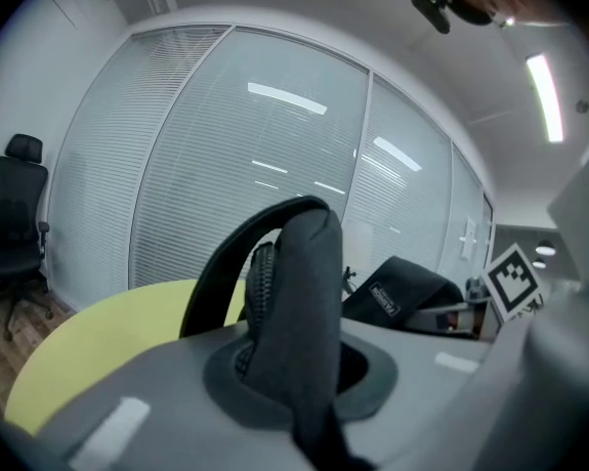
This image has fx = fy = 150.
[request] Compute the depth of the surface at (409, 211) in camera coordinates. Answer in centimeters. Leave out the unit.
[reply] 97.1
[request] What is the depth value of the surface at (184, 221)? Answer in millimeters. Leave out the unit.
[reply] 645
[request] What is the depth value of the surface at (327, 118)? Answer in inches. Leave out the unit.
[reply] 30.5
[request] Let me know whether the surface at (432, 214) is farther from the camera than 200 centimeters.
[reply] no
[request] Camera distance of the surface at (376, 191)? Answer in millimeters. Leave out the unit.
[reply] 882
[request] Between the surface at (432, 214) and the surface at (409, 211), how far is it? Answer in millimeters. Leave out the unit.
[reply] 348
